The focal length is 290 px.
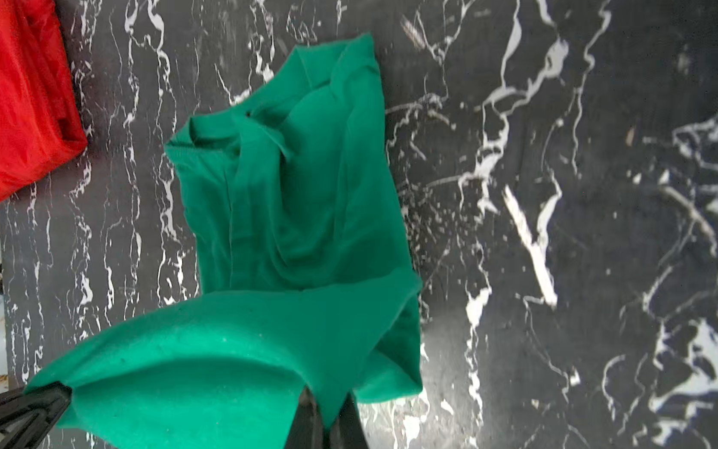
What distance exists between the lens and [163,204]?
31.3cm

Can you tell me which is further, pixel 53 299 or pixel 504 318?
pixel 53 299

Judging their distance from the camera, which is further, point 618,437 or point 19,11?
point 19,11

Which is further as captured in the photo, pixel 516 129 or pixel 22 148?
pixel 22 148

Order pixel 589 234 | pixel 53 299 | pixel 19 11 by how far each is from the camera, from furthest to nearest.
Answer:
1. pixel 53 299
2. pixel 19 11
3. pixel 589 234

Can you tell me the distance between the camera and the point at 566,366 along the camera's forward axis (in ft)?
0.70

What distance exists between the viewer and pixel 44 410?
15.1 centimetres

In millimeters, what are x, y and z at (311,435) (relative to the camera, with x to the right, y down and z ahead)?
(-11, 46, 65)

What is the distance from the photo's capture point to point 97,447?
0.37 metres

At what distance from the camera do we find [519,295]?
21.9 cm

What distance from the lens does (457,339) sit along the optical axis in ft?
0.76

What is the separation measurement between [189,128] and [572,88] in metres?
0.31

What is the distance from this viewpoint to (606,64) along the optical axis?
7.91 inches

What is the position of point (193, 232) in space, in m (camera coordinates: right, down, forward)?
(-0.169, 0.008, 0.277)

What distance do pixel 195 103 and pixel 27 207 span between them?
0.37 meters

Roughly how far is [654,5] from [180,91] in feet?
1.25

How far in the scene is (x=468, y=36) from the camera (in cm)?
22.1

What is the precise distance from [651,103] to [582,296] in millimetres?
116

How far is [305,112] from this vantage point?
0.793 ft

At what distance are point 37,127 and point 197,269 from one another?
0.26 metres

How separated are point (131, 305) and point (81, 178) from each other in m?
0.18

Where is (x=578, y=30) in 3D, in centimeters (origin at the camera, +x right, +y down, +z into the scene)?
(13.7, -11.4, 20.4)

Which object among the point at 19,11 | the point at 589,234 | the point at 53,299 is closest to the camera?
the point at 589,234
